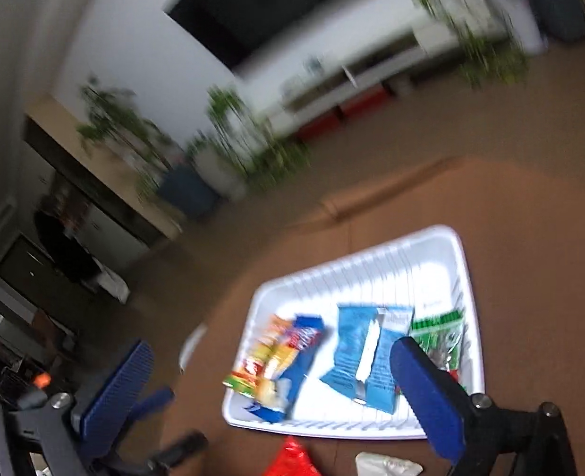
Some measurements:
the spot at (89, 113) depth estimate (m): 2.0
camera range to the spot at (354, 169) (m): 1.5
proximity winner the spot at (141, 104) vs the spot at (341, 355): spot at (341, 355)
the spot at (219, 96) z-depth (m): 1.9
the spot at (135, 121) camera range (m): 2.1
